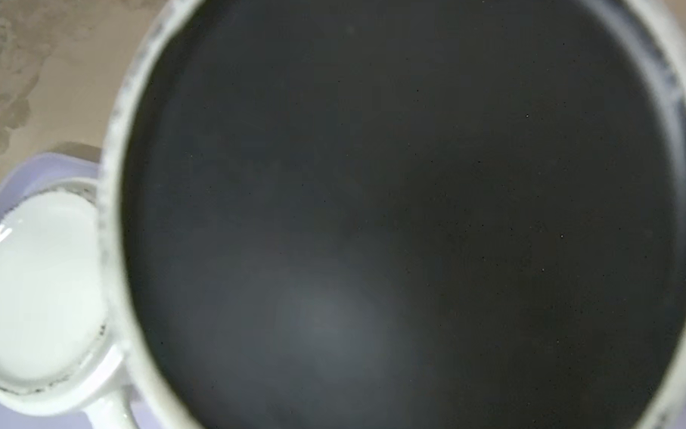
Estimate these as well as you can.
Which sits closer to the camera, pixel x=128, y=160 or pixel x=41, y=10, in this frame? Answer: Pixel x=128, y=160, by the look of it.
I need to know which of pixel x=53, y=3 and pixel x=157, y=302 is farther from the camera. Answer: Pixel x=53, y=3 is further away.
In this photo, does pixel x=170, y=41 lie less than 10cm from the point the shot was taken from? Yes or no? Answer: yes
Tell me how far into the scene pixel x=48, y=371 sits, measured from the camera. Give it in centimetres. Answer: I'd say 18.9cm.
